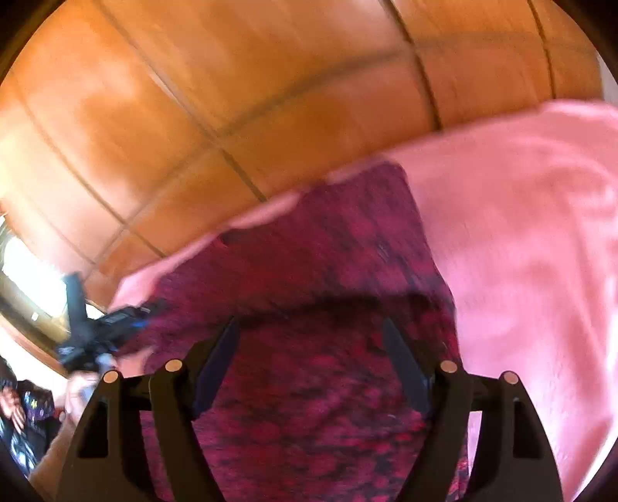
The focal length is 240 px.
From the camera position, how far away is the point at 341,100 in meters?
0.339

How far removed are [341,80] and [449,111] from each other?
216 millimetres

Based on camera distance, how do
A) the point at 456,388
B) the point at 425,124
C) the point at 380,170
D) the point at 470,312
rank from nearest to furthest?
the point at 456,388
the point at 470,312
the point at 380,170
the point at 425,124

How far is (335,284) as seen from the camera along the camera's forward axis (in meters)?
0.196

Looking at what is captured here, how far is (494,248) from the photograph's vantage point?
0.170 m

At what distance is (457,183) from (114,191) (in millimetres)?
715

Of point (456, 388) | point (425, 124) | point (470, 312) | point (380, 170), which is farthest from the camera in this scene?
point (425, 124)

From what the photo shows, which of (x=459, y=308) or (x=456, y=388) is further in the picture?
(x=459, y=308)

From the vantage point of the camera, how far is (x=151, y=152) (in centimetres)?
38.9

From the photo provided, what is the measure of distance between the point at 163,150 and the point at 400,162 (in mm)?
451

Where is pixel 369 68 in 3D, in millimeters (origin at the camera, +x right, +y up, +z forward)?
(103, 304, 291)

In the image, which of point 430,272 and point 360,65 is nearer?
point 430,272

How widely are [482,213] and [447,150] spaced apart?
160 mm

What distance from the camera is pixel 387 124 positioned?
1.203ft

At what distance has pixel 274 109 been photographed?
35.2 cm

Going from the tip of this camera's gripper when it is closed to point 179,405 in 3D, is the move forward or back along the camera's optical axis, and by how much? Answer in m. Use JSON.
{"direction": "back", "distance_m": 0.079}

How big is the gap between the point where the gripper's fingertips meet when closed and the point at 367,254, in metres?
0.096

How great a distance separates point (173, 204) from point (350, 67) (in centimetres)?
47.5

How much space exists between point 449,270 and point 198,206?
1.684 ft

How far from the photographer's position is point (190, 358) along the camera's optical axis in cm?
7.3

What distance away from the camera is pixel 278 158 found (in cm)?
42.7

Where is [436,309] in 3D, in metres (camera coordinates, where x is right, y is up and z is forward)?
(0.097, -0.042, 0.156)

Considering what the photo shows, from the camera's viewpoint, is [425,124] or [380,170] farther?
[425,124]

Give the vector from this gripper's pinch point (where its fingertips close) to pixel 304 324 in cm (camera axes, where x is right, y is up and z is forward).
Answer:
(-0.3, -2.3, 6.4)

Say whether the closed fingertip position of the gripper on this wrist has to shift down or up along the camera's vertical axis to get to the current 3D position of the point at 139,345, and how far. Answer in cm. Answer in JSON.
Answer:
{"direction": "down", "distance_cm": 10.6}

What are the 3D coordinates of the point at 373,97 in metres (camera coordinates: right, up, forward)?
(0.114, 0.268, 0.331)

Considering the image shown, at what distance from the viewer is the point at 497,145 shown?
24.9cm
